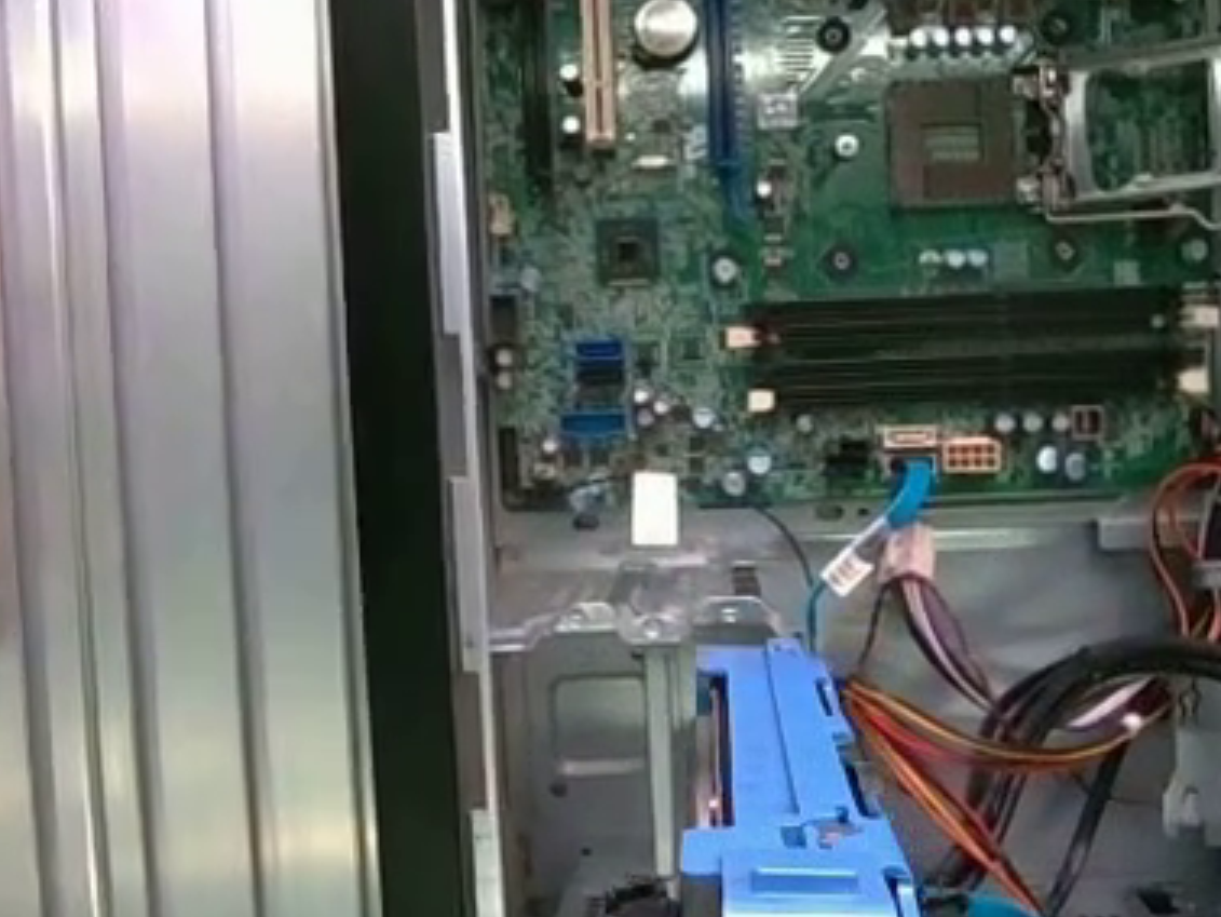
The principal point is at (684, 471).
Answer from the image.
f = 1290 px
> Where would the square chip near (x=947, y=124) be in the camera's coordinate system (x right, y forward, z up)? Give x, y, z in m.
(0.087, 0.422, 0.115)
